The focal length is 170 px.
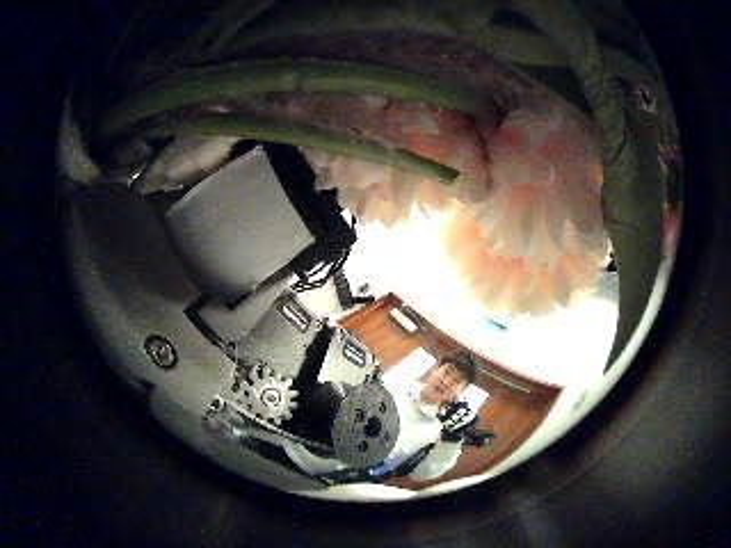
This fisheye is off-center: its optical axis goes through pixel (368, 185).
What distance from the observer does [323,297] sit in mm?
1225

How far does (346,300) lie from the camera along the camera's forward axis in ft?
4.170

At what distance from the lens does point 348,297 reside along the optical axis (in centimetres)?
127.6
